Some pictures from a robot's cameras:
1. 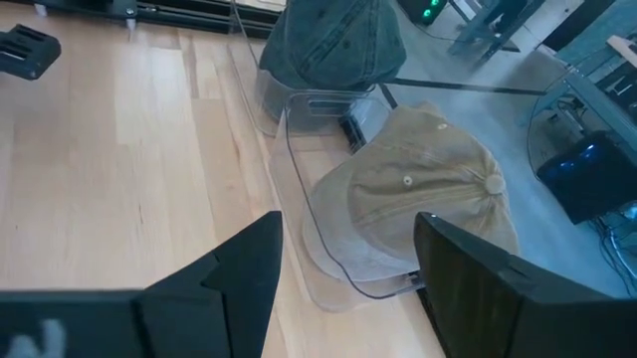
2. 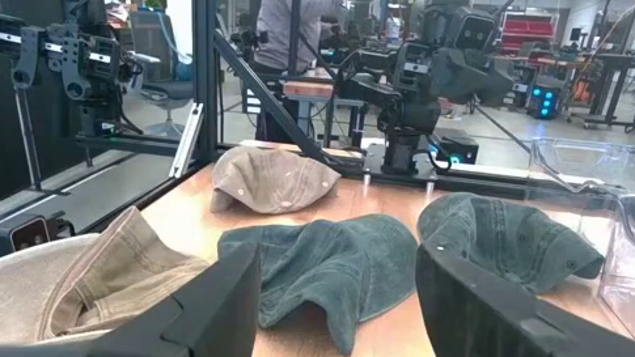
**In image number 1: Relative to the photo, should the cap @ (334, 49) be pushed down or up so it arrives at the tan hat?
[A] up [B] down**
B

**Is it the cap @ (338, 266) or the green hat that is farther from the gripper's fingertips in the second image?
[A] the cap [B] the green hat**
B

